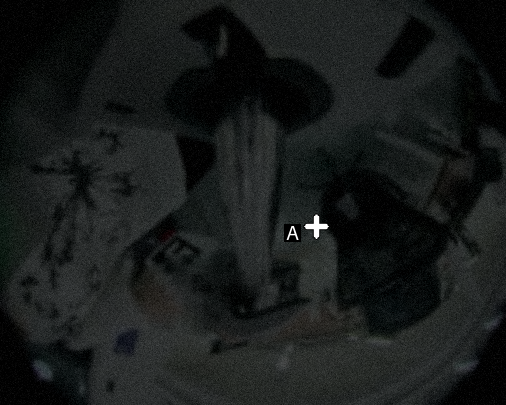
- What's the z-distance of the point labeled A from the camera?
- Approx. 1556mm
